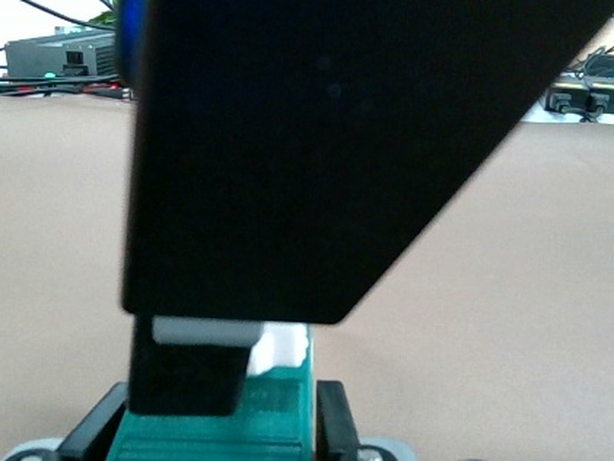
(1) Along the viewing direction, how far away is the point at [417, 436]? Report lengths in inches. No need to be exact. Format: JSON
Solution: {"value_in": 7}
(2) Which is farther from the spot the photo was taken from, the point at [263, 299] or the point at [457, 79]? Format: JSON
Solution: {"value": "point at [263, 299]"}
(3) Is it the point at [79, 292] or the point at [362, 438] that's farther from the camera? Format: JSON
Solution: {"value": "point at [79, 292]"}
(4) Guess how far the point at [229, 238] is from the lens. Report lengths in inches. No need to be exact. Format: JSON
Solution: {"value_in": 3}
